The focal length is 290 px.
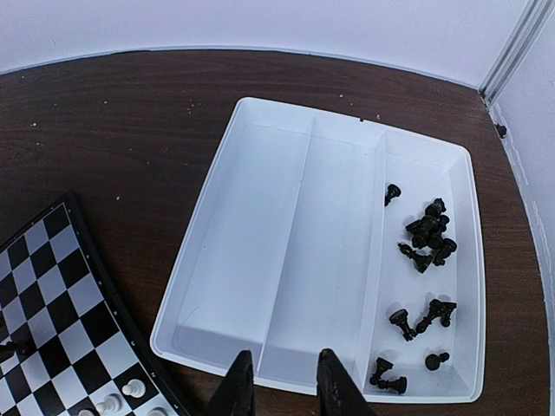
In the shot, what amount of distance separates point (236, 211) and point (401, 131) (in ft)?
0.648

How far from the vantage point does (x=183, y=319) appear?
9.14 inches

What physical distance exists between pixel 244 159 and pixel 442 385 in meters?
0.306

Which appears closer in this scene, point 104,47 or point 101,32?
point 101,32

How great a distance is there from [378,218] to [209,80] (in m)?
0.296

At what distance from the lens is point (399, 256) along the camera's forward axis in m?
0.269

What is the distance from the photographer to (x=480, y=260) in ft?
0.755

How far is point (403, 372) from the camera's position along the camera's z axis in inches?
8.50

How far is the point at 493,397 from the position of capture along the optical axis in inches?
7.88

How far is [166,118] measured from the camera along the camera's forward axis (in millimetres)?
347

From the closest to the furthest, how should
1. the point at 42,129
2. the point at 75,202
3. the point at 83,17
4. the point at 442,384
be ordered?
1. the point at 442,384
2. the point at 75,202
3. the point at 42,129
4. the point at 83,17

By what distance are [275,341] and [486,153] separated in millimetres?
378

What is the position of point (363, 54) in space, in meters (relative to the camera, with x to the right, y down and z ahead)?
(0.140, -0.259, 0.446)

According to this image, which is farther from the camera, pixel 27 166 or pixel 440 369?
pixel 27 166

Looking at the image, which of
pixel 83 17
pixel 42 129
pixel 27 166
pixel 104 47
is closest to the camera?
pixel 27 166

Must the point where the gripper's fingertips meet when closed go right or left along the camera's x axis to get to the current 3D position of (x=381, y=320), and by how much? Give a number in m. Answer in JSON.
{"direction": "right", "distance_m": 0.088}

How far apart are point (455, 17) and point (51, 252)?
63.5cm

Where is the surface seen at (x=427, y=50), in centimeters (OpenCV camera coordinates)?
(25.0, -26.7, 41.7)

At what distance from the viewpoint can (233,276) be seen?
0.255m

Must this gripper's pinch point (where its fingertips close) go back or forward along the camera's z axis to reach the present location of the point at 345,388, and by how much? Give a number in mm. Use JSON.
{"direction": "back", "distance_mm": 26}

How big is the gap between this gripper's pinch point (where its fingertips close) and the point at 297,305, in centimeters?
15.7

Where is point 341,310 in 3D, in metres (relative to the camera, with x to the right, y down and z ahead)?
(0.052, 0.092, 0.244)

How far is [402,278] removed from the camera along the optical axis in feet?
0.848

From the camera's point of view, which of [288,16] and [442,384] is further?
[288,16]

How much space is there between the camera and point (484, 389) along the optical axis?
206 mm

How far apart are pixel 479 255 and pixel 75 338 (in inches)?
14.98

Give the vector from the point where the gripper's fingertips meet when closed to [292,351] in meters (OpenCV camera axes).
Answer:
(0.007, 0.067, 0.133)
